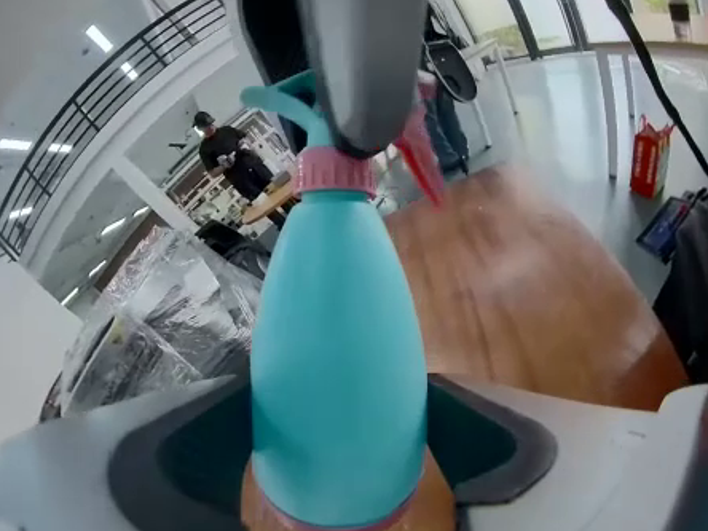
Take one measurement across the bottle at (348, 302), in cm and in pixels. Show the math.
Actual size ~ 4.7 cm
Edge pixels: (261, 305), (412, 301)
Size in the image = sqrt((412 - 261)**2 + (305 - 301)**2) = 151 px
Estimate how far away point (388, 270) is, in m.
0.071
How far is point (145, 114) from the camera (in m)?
2.357
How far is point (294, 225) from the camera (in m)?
0.074
